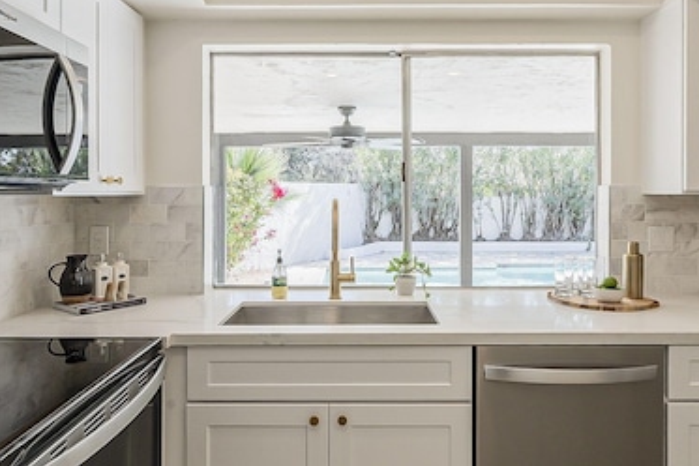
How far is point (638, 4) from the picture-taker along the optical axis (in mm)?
2526

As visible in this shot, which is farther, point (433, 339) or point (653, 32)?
point (653, 32)

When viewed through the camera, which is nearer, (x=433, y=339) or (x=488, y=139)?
(x=433, y=339)

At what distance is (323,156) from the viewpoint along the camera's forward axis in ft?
9.87

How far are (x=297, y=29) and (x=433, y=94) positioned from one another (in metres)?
0.64

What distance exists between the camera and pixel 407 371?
2099 millimetres

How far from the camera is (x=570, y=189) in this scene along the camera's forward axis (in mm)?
2968

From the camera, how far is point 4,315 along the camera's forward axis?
2306mm

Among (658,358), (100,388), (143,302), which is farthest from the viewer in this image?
(143,302)

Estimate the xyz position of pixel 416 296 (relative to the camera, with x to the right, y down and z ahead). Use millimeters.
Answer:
(274, 256, 2805)

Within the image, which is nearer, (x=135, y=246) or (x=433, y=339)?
(x=433, y=339)

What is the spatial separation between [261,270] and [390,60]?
1.06 metres

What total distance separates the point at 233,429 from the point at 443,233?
1.30 metres

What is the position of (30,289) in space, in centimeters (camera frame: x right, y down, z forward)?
(-110, 19, 247)

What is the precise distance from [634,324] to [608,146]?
96 cm

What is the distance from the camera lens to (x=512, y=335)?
6.76 ft

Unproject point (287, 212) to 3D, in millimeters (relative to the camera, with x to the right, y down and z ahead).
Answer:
(-266, -91, 3033)

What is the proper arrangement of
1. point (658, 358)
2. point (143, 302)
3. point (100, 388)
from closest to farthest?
point (100, 388)
point (658, 358)
point (143, 302)

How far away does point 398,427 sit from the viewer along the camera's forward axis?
2.11 m

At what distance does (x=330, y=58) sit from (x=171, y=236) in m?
1.00

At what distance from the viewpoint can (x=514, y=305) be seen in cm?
249

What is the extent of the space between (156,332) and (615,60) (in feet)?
6.69

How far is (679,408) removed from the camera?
206 centimetres
